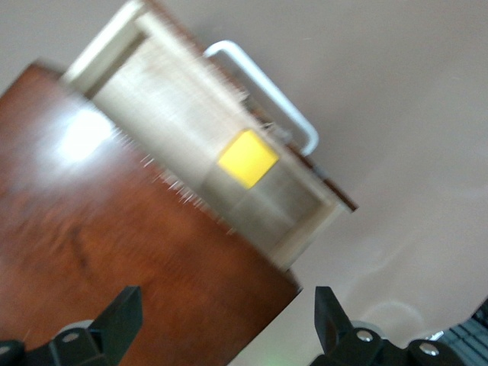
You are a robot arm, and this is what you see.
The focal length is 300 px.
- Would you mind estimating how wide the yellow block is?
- 0.052 m
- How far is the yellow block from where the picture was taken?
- 0.331 m
